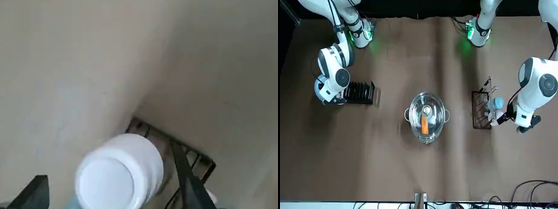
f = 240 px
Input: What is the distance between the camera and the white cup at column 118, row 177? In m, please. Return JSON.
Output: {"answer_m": 0.179}
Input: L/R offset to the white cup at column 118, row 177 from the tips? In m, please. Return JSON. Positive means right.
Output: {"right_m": -0.002}
